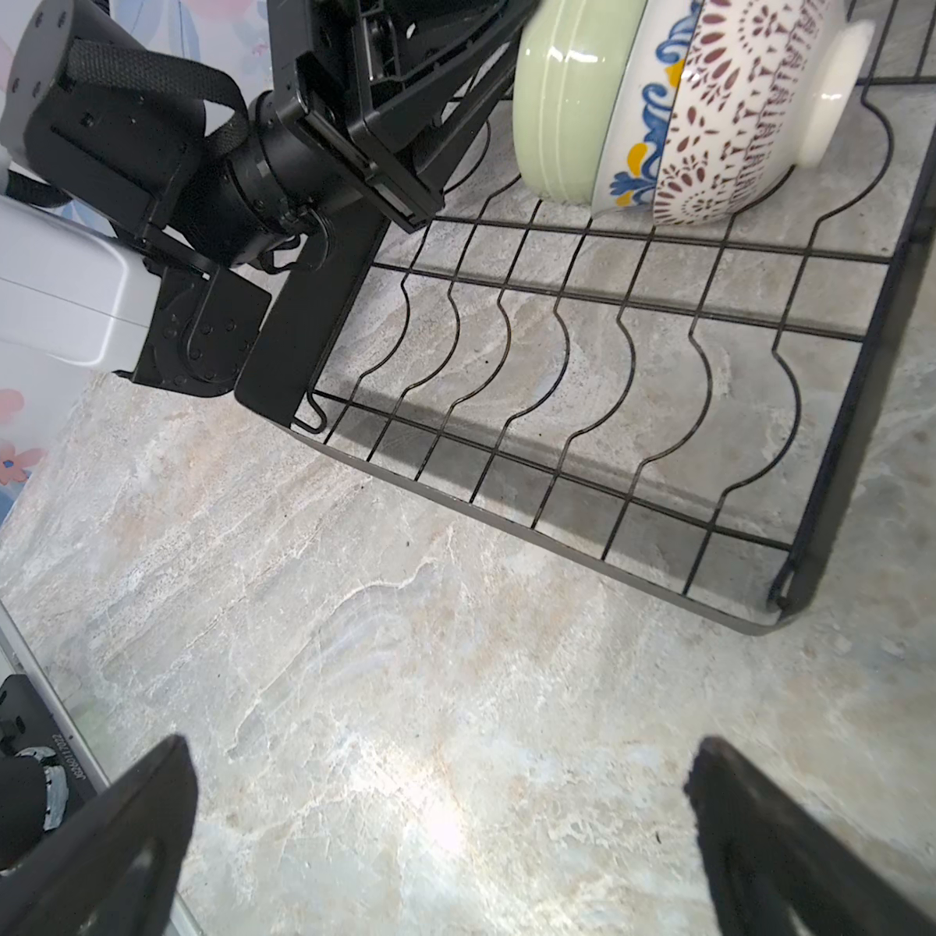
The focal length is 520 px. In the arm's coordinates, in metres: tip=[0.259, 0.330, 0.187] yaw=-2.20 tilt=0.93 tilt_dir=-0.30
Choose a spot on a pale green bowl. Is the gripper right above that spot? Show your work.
Pale green bowl: at (567, 90)
Spot straight below the gripper: (603, 729)
Offset right in the picture ≈ 0.029 m, after correcting for the viewing angle (in raw pixels, the point is left of the landing spot)
Offset up in the picture ≈ 0.227 m
Picture right, in the arm's axes = (cos(yaw), sin(yaw)) = (cos(-2.20), sin(-2.20)) = (-0.589, -0.808)
Picture up, in the arm's axes = (-sin(yaw), cos(yaw)) = (0.808, -0.589)
Move = offset right · picture right + offset up · picture up = 0.029 · (-0.589, -0.808) + 0.227 · (0.808, -0.589) = (0.166, -0.157) m
New position = tip + move = (0.259, 0.330) + (0.166, -0.157) = (0.425, 0.173) m
Length of the move = √(0.166² + (-0.157)²) = 0.228 m
Lined up (within 0.02 m)? 0.228 ≥ 0.02, so no
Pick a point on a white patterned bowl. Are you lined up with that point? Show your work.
White patterned bowl: at (729, 106)
Spot straight below the gripper: (603, 729)
Offset right in the picture ≈ 0.086 m
Offset up in the picture ≈ 0.208 m
Picture right, in the arm's axes = (cos(yaw), sin(yaw)) = (cos(-2.20), sin(-2.20)) = (-0.589, -0.808)
Picture up, in the arm's axes = (-sin(yaw), cos(yaw)) = (0.808, -0.589)
Move = offset right · picture right + offset up · picture up = 0.086 · (-0.589, -0.808) + 0.208 · (0.808, -0.589) = (0.117, -0.192) m
New position = tip + move = (0.259, 0.330) + (0.117, -0.192) = (0.376, 0.138) m
Length of the move = √(0.117² + (-0.192)²) = 0.225 m
Lined up (within 0.02 m)? 0.225 ≥ 0.02, so no
